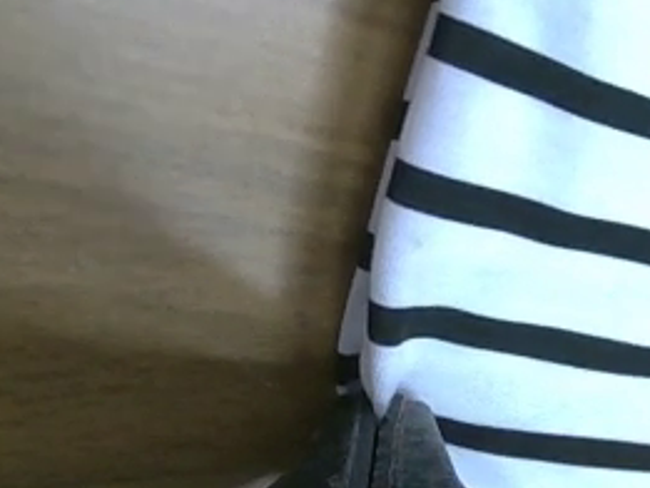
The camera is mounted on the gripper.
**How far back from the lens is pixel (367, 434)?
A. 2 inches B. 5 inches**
B

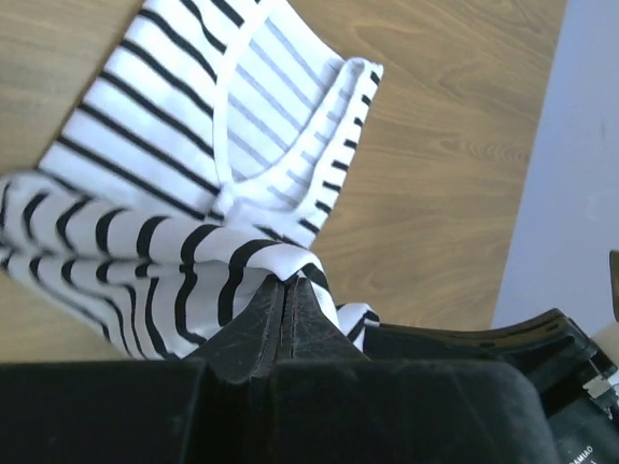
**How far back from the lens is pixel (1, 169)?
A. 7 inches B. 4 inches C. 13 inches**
A

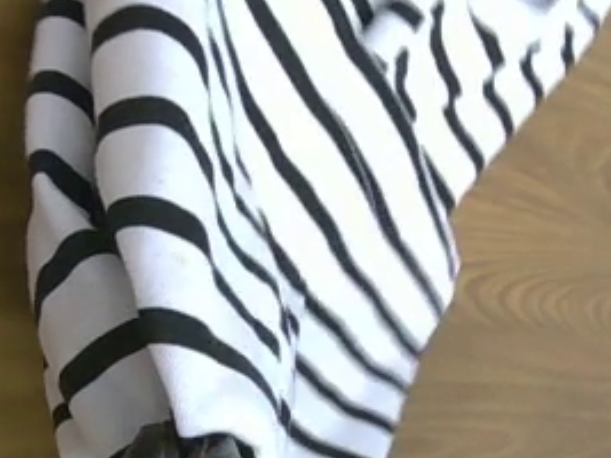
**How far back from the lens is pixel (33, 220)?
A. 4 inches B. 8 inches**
B

